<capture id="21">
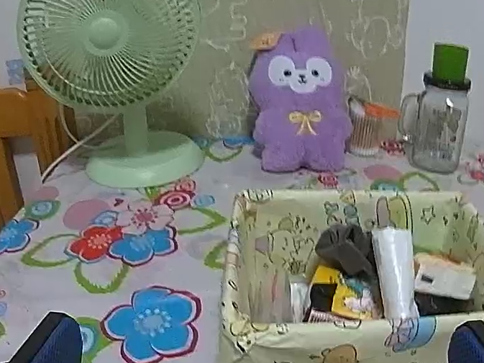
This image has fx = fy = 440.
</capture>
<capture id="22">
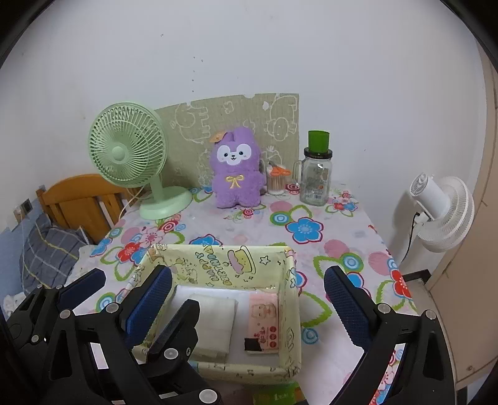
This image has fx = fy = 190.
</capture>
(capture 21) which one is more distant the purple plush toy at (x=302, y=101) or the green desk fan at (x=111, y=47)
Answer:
The purple plush toy
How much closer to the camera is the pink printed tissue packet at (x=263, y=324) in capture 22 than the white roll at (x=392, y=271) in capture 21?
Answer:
2.4 inches
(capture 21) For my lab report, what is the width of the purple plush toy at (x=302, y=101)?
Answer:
About 5.2 inches
